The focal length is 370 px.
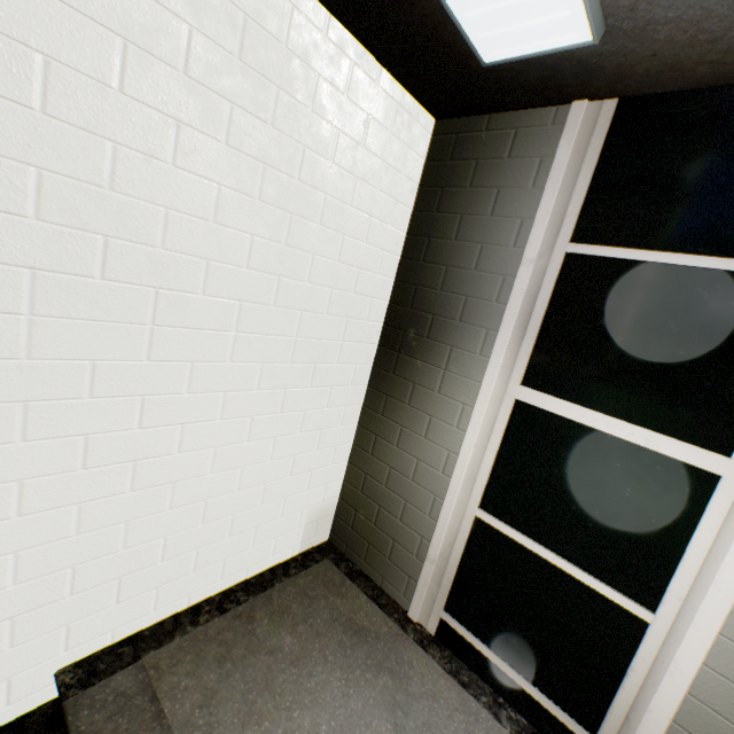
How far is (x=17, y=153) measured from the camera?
1.17 m

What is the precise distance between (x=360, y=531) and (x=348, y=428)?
2.77ft

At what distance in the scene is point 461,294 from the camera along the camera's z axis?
239cm

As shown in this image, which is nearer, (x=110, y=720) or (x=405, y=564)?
(x=110, y=720)

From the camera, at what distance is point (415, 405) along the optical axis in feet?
8.57

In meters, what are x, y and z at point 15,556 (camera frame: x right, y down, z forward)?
(-1.46, 0.79, 1.52)

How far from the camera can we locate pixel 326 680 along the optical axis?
206cm

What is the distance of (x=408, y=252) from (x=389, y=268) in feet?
0.60

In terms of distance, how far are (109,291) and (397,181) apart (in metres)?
1.83

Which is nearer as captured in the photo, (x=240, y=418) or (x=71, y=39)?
(x=71, y=39)

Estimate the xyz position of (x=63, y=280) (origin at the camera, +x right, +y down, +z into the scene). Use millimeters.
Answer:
(-1121, -320, 1356)

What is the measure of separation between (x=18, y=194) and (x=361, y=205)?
1610 millimetres

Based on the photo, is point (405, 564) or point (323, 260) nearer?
point (323, 260)

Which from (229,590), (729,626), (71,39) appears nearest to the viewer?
(71,39)

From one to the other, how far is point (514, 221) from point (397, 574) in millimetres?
2531

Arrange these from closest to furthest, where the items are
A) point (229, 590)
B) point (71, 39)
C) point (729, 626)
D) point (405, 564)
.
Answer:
point (71, 39) < point (729, 626) < point (229, 590) < point (405, 564)

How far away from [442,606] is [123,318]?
2720 mm

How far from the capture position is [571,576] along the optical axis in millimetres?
2135

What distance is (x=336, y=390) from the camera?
105 inches

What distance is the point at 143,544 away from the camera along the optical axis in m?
1.93

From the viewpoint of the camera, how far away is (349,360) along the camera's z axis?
266cm

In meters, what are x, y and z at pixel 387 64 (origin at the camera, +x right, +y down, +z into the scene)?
(0.11, -1.68, 2.04)

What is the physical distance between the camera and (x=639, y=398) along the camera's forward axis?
1.93 m
